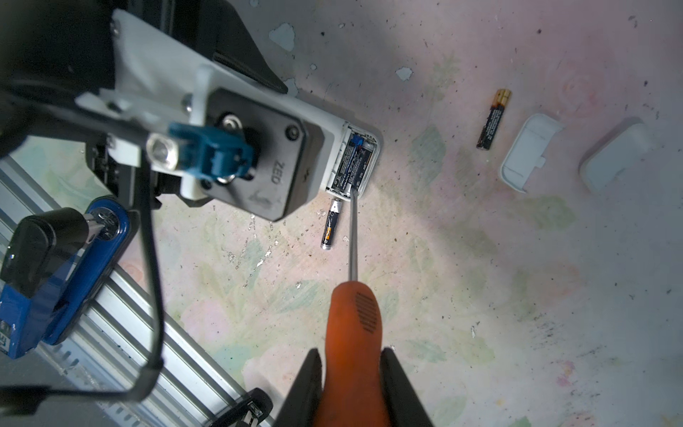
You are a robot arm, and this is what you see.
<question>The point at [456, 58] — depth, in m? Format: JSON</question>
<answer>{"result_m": 0.193}</answer>
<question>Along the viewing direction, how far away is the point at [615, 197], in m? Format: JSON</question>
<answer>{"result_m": 0.209}</answer>
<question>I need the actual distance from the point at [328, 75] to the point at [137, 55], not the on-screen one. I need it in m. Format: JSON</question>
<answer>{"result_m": 0.135}</answer>
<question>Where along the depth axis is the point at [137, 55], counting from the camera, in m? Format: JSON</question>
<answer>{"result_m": 0.090}</answer>
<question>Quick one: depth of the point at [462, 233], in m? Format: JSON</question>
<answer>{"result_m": 0.218}</answer>
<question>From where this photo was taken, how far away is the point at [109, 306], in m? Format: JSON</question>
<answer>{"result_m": 0.242}</answer>
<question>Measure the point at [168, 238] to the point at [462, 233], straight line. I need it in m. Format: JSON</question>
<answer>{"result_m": 0.273}</answer>
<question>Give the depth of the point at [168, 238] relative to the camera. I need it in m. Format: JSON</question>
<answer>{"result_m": 0.227}</answer>
